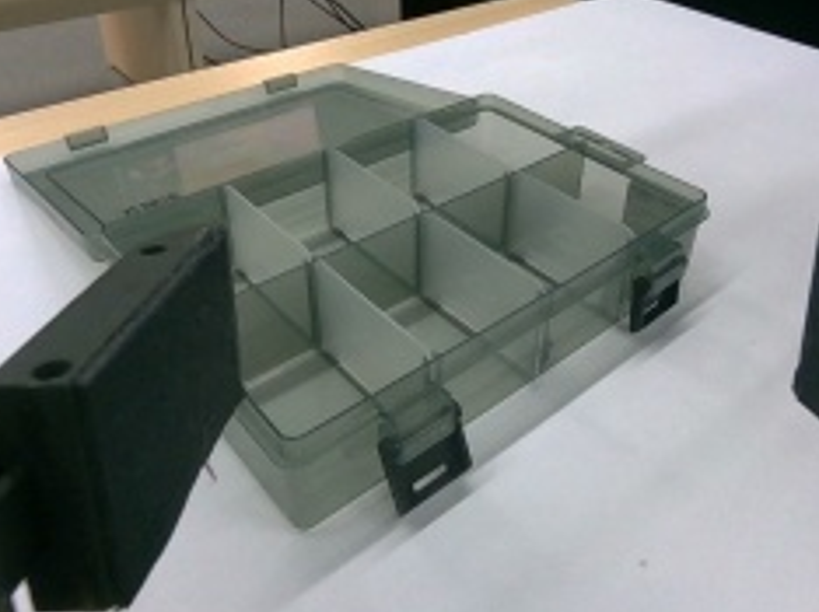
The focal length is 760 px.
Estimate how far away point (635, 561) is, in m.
0.21
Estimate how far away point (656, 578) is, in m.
0.21
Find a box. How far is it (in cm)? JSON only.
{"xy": [460, 236], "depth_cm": 27.6}
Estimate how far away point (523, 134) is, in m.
0.36
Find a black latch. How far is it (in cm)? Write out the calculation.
Position in the image: (421, 445)
Edge pixels: (387, 467), (461, 428)
Size in pixels = √((461 − 387)² + (467 − 428)²) = 84 px
True size ≈ 2.5 cm
Depth = focal length × true size ÷ size in pixels = 760 × 2.5 ÷ 84 = 22.6 cm
